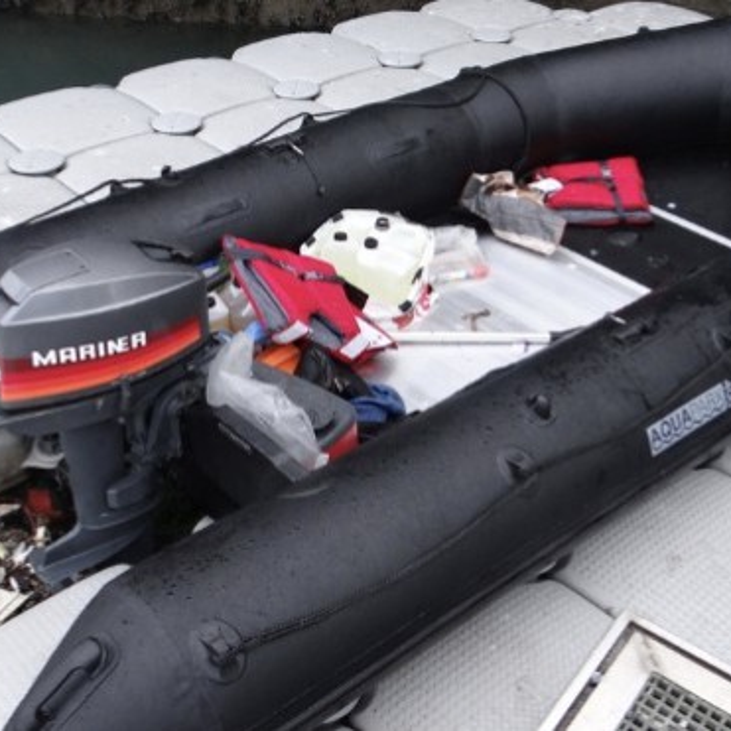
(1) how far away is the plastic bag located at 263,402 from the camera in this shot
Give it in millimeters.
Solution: 2889 millimeters
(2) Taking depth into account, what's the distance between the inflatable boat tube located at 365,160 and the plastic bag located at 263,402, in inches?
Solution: 41 inches
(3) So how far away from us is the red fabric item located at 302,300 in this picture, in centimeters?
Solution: 321 centimeters
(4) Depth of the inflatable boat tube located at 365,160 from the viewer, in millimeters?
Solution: 3680 millimeters
